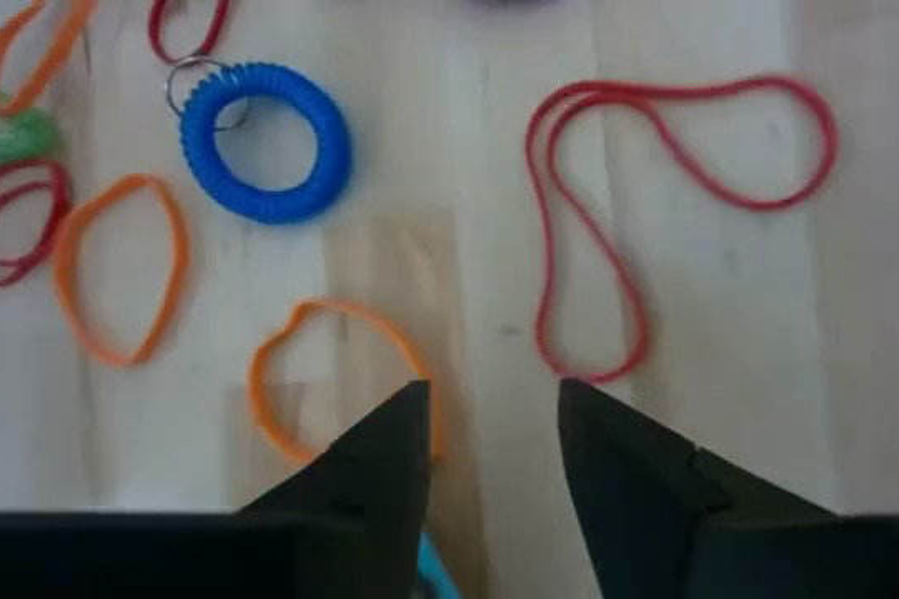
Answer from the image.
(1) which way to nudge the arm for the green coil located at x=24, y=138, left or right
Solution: left
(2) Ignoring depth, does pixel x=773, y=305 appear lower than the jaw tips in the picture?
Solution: no
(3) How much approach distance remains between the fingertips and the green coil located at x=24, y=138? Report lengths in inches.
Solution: 4.3
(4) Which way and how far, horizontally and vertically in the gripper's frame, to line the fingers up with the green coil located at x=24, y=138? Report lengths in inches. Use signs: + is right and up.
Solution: [-6.6, 1.8]
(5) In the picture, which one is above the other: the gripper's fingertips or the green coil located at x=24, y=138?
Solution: the green coil located at x=24, y=138
